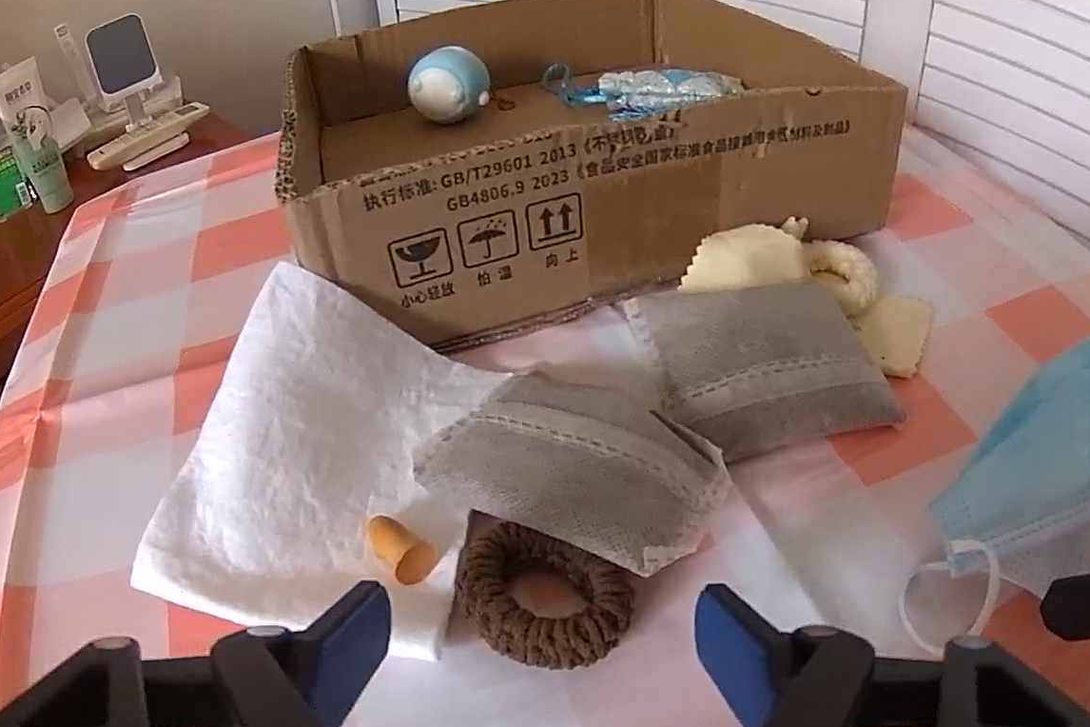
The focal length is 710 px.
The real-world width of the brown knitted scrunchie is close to 5 cm.
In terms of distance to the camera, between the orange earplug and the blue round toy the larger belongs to the blue round toy.
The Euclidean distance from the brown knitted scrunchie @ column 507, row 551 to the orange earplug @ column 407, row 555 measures 3 cm.
